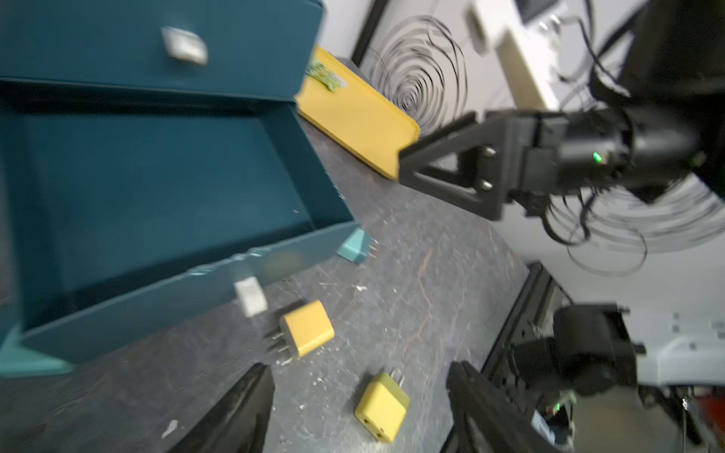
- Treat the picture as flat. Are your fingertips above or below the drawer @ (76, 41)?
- below
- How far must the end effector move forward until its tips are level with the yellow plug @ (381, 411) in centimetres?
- roughly 8.5 centimeters
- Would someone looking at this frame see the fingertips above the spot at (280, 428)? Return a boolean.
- true
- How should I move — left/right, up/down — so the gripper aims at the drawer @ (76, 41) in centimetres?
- left: 14.6 centimeters; up: 11.0 centimeters
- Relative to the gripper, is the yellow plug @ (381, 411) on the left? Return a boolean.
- false
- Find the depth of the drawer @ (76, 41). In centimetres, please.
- roughly 13.1 centimeters
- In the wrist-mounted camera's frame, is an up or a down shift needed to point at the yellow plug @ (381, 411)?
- down
